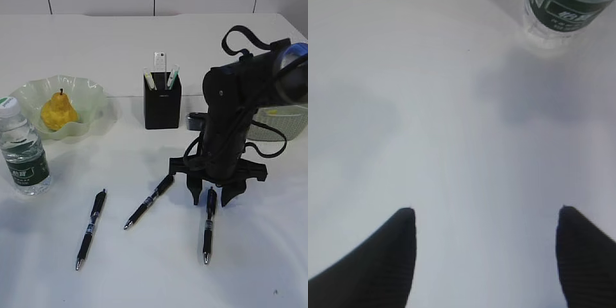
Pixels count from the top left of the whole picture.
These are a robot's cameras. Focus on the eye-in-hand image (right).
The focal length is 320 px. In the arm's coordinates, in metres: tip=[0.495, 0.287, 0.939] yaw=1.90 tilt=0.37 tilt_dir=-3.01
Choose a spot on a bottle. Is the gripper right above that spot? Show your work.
Bottle: pixel (559, 16)
Where the gripper would land: (470, 182)
Gap right in the picture ≈ 0.059 m
Gap up in the picture ≈ 0.119 m
Picture right, in the arm's axes = (cos(yaw), sin(yaw)) = (cos(1.90), sin(1.90)) = (-0.323, 0.946)
Picture up, in the arm's axes = (-sin(yaw), cos(yaw)) = (-0.946, -0.323)
Move = gap right × picture right + gap up × picture up = 0.059 × (-0.323, 0.946) + 0.119 × (-0.946, -0.323) = (-0.132, 0.017) m
Goal = tip + move = (0.495, 0.287) + (-0.132, 0.017) = (0.363, 0.304) m
Distance to move = √((-0.132)² + 0.017²) = 0.133 m
Lined up (within 0.02 m)? 0.133 ≥ 0.02, so no
